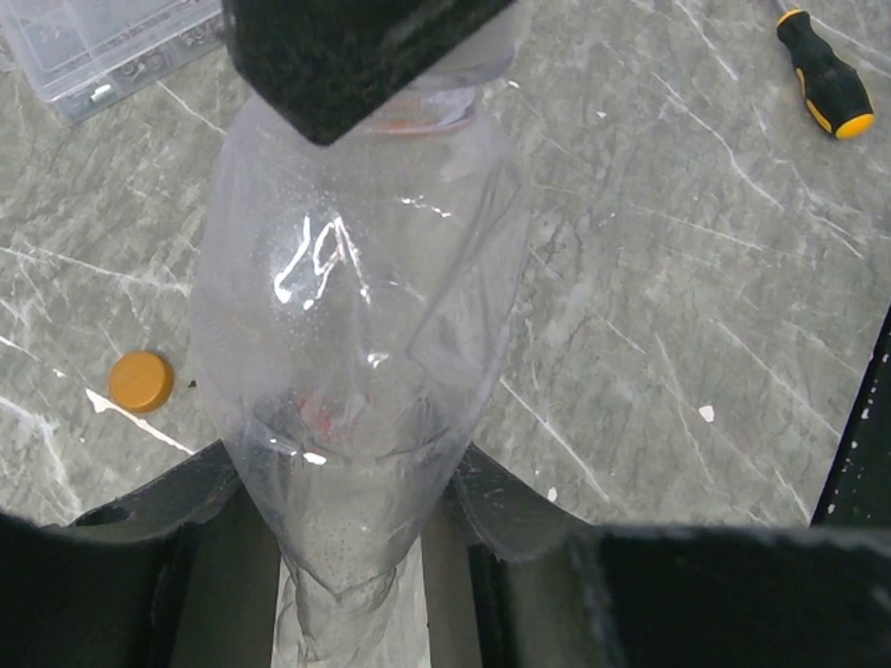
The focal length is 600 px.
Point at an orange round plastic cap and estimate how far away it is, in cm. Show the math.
Position in the image: (141, 375)
Opposite edges: (113, 368), (169, 396)
Apparent size = sqrt((169 - 113)**2 + (396 - 368)**2) = 63 px
Real size ~ 4.2 cm
Distance from the camera = focal length * real size / apparent size = 600 * 4.2 / 63 = 40.0 cm
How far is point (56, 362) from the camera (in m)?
0.409
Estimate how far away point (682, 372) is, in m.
0.368
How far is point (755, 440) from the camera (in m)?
0.353
